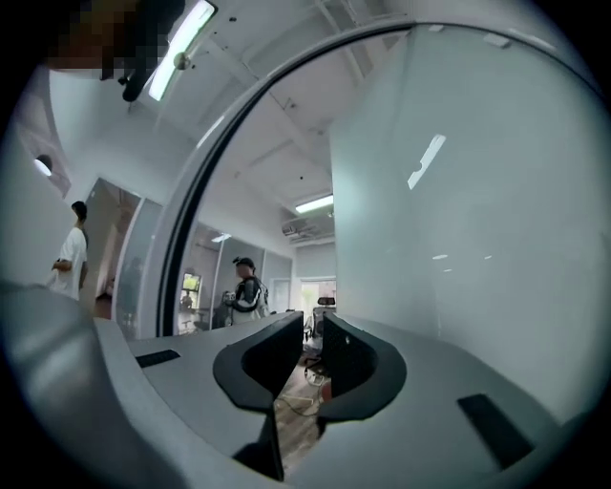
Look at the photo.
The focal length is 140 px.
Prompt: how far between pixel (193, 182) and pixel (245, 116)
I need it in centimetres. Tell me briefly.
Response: Straight-line distance, pixel (193, 182) to pixel (245, 116): 35.1 centimetres.

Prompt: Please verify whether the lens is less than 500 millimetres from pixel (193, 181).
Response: Yes

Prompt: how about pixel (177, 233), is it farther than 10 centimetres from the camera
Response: Yes

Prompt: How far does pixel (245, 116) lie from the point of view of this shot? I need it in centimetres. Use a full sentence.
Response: From the lens, pixel (245, 116) is about 40.6 centimetres away.

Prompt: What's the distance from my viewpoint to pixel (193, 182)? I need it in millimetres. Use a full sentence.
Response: Pixel (193, 182) is at a depth of 275 millimetres.

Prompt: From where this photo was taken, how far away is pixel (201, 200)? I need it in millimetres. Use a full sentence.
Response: The range from the camera to pixel (201, 200) is 278 millimetres.

